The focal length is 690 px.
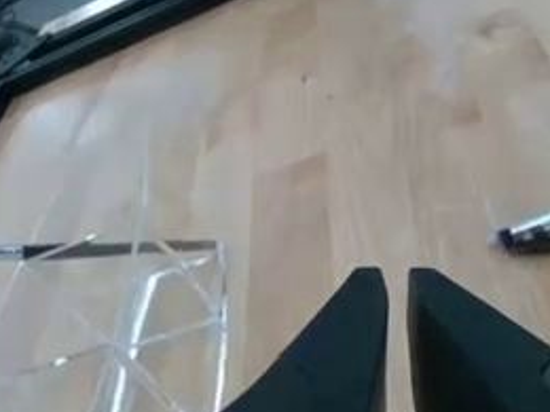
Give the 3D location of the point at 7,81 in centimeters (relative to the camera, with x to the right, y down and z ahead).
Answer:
(-27.7, -13.1, 72.7)

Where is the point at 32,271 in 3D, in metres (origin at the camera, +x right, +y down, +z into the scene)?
(-0.162, 0.044, 0.478)

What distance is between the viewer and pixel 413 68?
17.08 inches

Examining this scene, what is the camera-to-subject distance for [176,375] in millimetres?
347

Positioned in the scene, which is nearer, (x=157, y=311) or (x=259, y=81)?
(x=157, y=311)

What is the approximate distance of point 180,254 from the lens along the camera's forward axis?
0.41 metres

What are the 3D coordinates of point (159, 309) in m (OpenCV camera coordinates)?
(-0.063, 0.057, 0.388)

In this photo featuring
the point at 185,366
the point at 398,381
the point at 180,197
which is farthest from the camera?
the point at 180,197

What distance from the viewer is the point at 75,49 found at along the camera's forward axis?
0.70 meters

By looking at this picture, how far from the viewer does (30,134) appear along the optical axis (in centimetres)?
64.7

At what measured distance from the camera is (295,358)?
0.07 m

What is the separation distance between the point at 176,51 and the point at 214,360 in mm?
364

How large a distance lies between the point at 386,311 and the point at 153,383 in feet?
0.92

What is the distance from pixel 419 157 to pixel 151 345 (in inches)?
6.91

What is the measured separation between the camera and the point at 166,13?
2.189 ft

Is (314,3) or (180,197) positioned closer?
(180,197)

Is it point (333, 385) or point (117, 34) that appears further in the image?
point (117, 34)

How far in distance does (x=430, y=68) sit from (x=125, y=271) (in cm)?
22.7

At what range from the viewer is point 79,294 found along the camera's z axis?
1.425 ft

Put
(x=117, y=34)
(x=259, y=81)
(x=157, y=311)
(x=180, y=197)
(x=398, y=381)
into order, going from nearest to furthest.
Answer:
1. (x=398, y=381)
2. (x=157, y=311)
3. (x=180, y=197)
4. (x=259, y=81)
5. (x=117, y=34)

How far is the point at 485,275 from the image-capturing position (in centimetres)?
29.7

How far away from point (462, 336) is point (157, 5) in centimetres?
66.0

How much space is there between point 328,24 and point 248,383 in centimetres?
31.0
